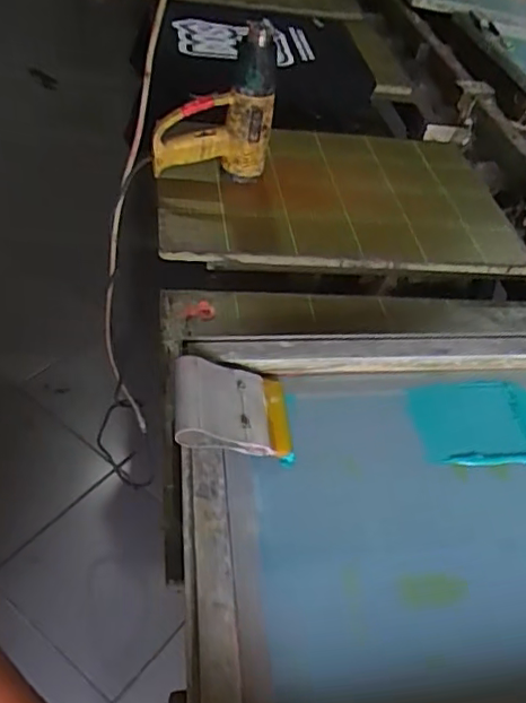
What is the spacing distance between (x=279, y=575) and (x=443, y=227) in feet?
2.103

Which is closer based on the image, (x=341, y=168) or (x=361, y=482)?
(x=361, y=482)

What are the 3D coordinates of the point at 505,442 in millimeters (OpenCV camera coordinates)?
(266, 100, 724)

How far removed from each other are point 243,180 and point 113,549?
0.950 m

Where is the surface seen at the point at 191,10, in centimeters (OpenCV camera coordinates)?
(-16.9, -80.2, 151.1)

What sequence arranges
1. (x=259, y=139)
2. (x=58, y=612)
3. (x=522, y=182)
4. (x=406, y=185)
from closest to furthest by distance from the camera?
(x=259, y=139) → (x=406, y=185) → (x=522, y=182) → (x=58, y=612)

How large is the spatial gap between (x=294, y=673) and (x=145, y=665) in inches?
40.21

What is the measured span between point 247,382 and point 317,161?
555mm

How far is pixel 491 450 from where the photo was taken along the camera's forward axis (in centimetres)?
71.5

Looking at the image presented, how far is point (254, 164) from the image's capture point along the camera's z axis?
1.005m

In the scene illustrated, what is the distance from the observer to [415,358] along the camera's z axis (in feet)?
2.541

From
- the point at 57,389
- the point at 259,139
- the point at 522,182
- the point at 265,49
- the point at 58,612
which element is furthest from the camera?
the point at 57,389

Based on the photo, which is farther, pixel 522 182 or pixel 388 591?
pixel 522 182

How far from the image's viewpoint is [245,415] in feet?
2.249

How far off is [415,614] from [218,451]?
0.233 metres

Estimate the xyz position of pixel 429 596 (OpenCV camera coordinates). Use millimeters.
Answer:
(150, 221, 599)

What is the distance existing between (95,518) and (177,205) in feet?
3.000

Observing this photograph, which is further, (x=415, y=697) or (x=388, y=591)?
(x=388, y=591)

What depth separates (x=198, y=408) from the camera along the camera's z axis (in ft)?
2.187

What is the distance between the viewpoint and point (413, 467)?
68.5 cm

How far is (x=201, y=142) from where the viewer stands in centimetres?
99.7

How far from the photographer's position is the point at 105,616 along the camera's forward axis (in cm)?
150.0

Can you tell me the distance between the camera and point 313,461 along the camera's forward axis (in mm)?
681
